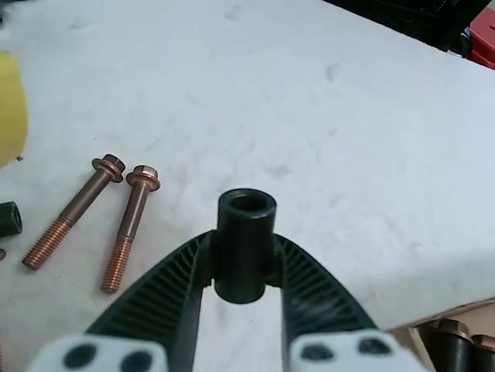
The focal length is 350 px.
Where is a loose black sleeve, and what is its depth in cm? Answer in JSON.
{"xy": [246, 232], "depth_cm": 11.6}
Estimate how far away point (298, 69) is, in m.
0.315
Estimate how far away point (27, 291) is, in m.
0.172
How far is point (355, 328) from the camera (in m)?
0.084
